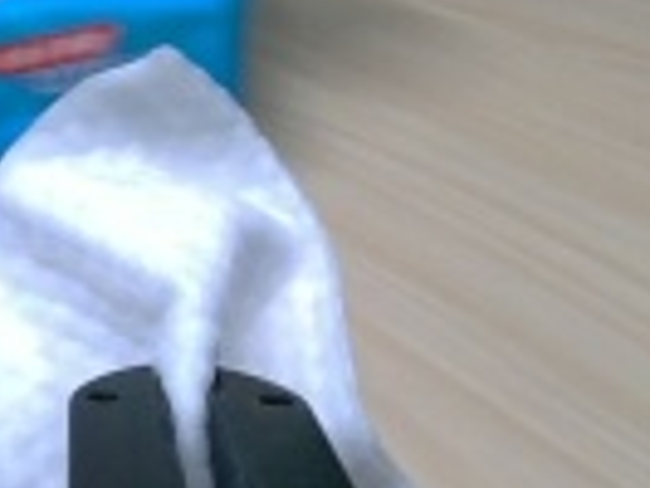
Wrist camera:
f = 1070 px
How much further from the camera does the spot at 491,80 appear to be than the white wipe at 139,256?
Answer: Approx. 342 millimeters.
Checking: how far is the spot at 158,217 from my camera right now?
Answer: Approx. 133 millimeters.
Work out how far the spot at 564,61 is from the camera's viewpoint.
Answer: Approx. 486 millimeters.
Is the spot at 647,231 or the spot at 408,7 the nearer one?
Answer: The spot at 647,231.
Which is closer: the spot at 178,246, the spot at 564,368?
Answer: The spot at 178,246.
